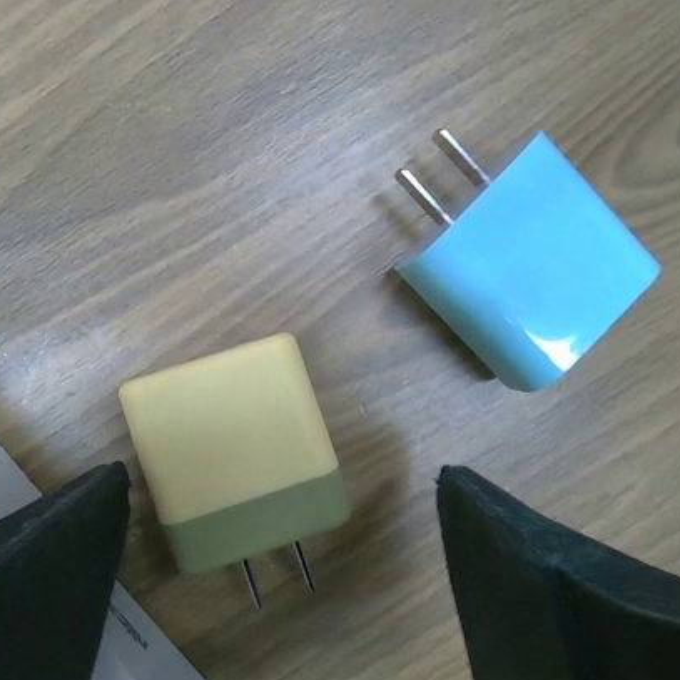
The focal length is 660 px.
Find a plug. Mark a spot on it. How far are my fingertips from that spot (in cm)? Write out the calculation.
Where the fingertips would meet: at (281, 478), depth ~ 14.9 cm
Plug: at (538, 268), depth ~ 14.1 cm
Ahead = object depth - fingertip depth = 14.1 - 14.9 = -0.8 cm
Right of the fingertips ~ 5.6 cm
Down from the fingertips ~ -4.6 cm
Distance = sqrt(ahead**2 + right**2 + down**2) = sqrt((-0.8)**2 + 5.6**2 + (-4.6)**2) = 7.3 cm
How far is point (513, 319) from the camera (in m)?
0.143
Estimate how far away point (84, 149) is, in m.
0.152
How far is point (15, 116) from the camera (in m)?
0.150
